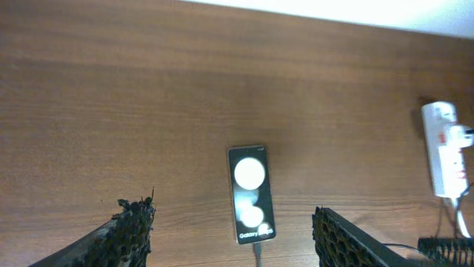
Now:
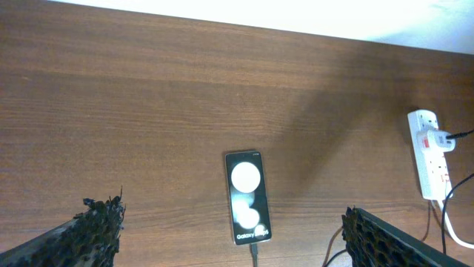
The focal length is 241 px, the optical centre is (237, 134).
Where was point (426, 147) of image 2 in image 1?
[442, 142]
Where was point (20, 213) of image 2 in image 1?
[12, 210]
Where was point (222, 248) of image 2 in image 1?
[224, 247]
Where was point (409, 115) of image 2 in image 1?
[424, 108]
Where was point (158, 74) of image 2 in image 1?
[156, 62]
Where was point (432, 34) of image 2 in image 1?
[454, 19]
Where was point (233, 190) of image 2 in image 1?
[236, 187]
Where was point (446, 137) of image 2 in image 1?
[465, 132]
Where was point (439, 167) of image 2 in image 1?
[455, 163]
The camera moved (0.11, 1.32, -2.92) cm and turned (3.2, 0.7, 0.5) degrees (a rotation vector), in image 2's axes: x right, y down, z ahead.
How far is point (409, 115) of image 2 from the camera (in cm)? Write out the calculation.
In image 1: (424, 108)
Lens distortion: small
Without the rotation = (424, 108) rotated by (-3.2, -0.7, -0.5) degrees = (418, 120)
Disparity in x = 418 − 409 = 9 px, too small to triangulate
Estimated depth ≈ 58.6 cm
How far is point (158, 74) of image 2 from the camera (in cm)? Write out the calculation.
In image 1: (156, 62)
Lens distortion: small
Without the rotation = (156, 62) rotated by (-3.2, -0.7, -0.5) degrees = (153, 77)
Disparity in x = 153 − 158 = -5 px, too small to triangulate
Estimated depth ≈ 47.3 cm
